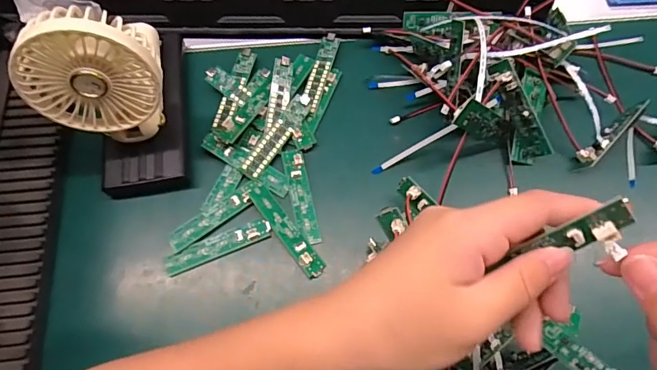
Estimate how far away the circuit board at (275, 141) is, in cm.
38.1
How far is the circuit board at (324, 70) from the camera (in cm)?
40.7
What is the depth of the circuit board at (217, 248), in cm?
35.1
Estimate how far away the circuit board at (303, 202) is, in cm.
36.6
